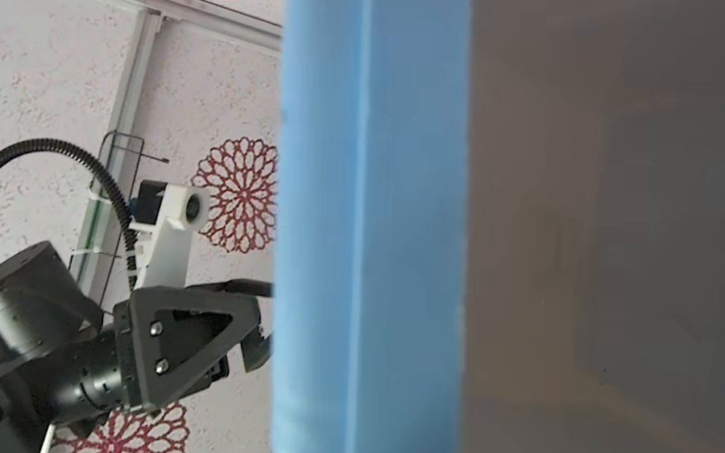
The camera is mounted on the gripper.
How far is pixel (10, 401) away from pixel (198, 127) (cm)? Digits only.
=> 50.0
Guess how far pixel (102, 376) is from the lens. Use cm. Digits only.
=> 39.8
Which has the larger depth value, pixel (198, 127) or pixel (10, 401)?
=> pixel (198, 127)
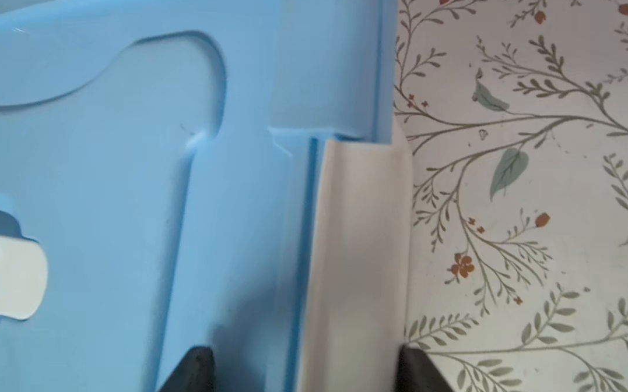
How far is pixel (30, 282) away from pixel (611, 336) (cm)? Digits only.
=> 26.5
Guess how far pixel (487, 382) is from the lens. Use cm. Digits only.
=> 23.5
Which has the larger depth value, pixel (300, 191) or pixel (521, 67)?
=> pixel (521, 67)
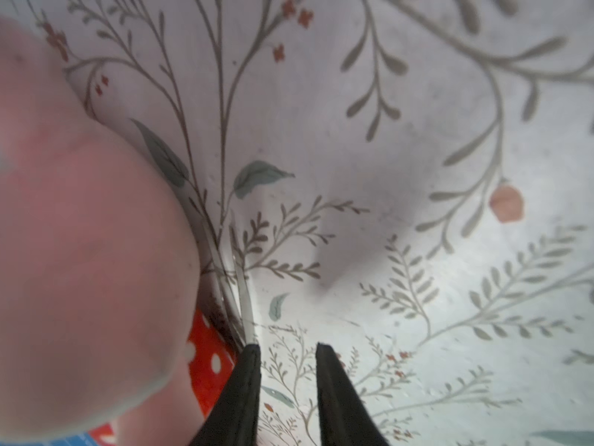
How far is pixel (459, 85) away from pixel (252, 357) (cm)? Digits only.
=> 9.4
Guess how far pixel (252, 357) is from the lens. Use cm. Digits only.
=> 8.4
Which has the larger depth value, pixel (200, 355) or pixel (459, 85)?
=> pixel (200, 355)
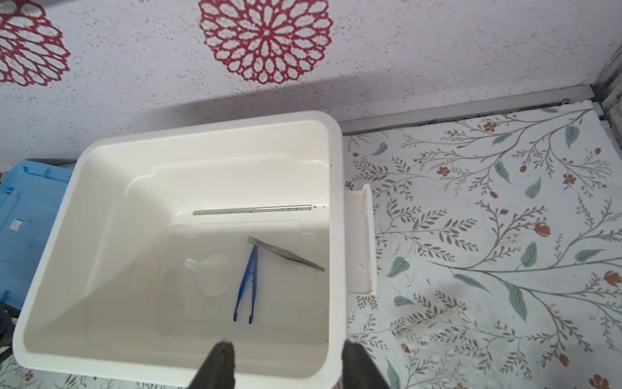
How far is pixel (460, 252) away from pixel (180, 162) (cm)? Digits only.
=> 37.1
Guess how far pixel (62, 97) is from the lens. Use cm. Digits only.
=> 47.2
